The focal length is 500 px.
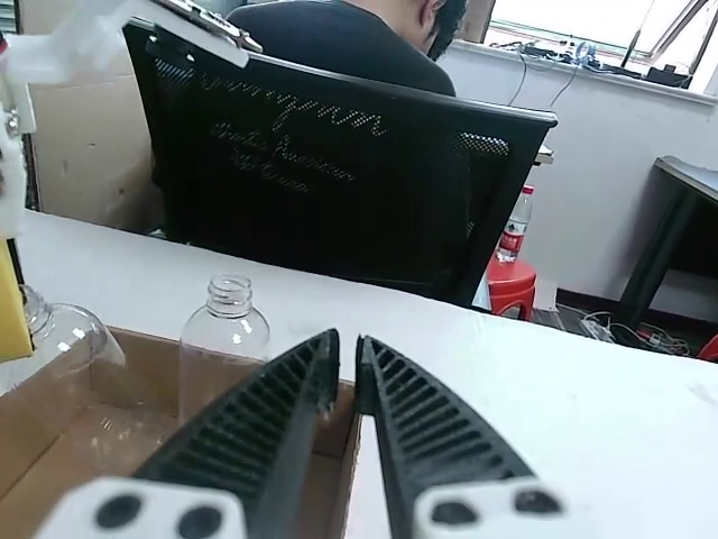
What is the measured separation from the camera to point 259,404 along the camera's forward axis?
0.10 metres

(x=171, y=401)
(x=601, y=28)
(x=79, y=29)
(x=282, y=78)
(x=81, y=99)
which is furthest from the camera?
(x=601, y=28)

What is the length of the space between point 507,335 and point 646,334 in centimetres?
198.4

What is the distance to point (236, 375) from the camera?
0.23 metres

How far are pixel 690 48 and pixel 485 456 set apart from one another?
8.006 ft

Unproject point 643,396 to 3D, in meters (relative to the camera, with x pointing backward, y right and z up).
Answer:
(-0.408, 0.221, -0.102)

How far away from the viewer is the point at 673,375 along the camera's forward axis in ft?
1.47

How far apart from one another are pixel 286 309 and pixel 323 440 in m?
0.15

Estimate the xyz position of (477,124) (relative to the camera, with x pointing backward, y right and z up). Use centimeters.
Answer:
(-57.6, 12.4, 16.6)

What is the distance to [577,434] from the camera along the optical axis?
0.35 metres

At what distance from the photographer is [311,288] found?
448 mm

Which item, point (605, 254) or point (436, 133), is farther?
point (605, 254)

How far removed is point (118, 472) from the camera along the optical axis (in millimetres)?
252

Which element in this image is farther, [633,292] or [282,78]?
[633,292]

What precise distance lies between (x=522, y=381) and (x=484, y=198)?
31.7cm

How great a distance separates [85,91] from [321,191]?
1.02 metres

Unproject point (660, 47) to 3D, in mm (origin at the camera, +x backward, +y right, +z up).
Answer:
(-2014, 1162, 883)

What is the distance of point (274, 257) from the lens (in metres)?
0.73

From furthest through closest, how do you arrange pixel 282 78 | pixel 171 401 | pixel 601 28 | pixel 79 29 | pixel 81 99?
pixel 601 28 > pixel 81 99 > pixel 282 78 > pixel 171 401 > pixel 79 29

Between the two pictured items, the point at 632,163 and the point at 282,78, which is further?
the point at 632,163

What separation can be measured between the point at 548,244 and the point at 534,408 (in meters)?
2.03

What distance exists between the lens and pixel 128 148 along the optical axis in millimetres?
1591

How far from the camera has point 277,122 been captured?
61.0 centimetres
